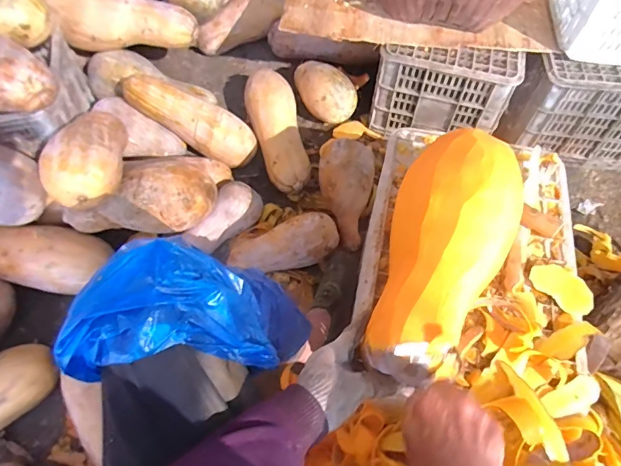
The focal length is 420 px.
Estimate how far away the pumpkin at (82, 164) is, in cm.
84.9
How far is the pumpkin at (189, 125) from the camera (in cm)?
104.6
